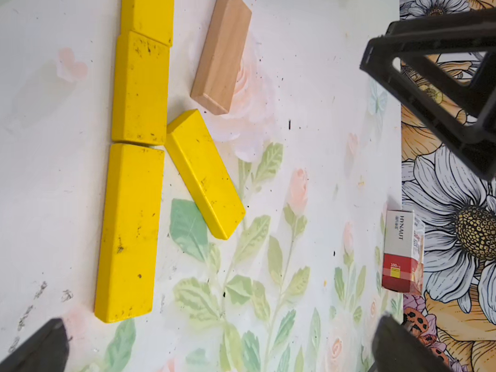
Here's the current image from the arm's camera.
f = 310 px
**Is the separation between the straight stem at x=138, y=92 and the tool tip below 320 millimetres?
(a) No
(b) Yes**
b

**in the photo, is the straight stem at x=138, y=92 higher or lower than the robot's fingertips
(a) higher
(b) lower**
a

